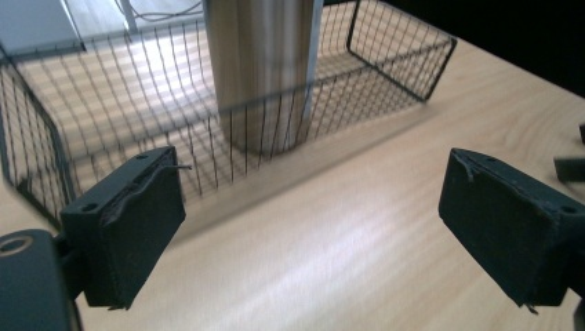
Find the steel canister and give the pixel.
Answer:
(266, 65)

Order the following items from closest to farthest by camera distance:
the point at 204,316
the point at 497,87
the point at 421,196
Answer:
the point at 204,316
the point at 421,196
the point at 497,87

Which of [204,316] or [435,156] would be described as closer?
[204,316]

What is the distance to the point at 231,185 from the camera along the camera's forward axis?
0.252 metres

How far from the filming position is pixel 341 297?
0.647ft

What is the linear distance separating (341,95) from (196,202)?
0.203 metres

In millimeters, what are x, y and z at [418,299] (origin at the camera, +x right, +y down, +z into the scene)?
(84, 90, 199)

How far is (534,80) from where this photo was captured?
41.3 cm

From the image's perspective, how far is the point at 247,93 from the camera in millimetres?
227

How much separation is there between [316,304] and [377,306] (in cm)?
4.0

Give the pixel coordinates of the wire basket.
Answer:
(385,62)

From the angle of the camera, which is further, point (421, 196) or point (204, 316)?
point (421, 196)

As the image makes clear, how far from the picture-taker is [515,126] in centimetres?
34.4

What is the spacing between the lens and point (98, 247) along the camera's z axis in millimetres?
63

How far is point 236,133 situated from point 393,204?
0.148 metres

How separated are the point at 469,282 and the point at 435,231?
0.042 m

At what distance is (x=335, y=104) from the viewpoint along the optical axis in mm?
335

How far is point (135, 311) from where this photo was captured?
183 millimetres

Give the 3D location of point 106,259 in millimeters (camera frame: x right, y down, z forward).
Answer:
(-40, 20, 64)
